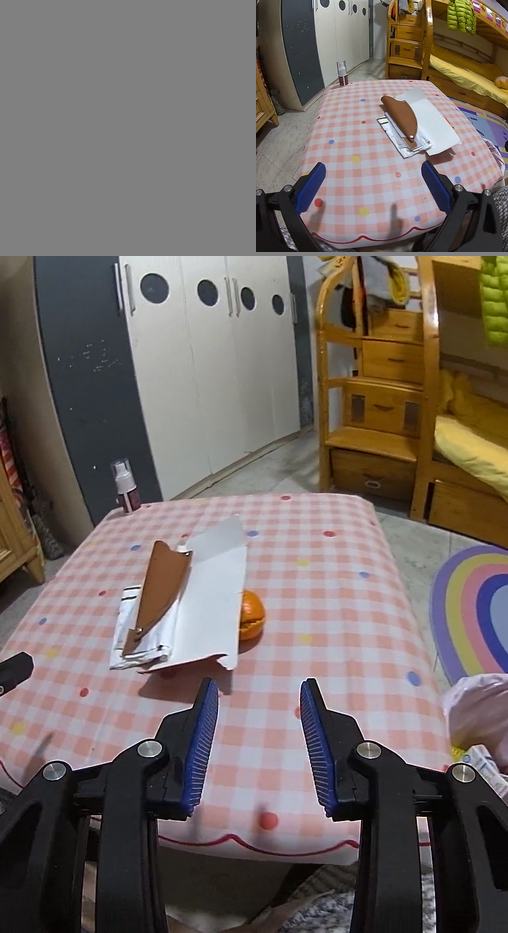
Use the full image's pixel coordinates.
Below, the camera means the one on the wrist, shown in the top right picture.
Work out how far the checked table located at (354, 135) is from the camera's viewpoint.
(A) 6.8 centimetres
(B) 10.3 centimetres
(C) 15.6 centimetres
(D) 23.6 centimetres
D
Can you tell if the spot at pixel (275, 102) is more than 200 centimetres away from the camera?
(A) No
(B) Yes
A
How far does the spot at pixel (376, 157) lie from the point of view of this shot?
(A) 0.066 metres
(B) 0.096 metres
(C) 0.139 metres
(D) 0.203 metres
D
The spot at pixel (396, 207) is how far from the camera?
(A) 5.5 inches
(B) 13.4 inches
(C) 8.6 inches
A
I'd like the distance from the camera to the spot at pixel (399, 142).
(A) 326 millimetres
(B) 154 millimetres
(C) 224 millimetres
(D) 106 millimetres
C
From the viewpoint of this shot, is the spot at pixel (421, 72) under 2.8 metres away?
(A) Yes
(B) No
A
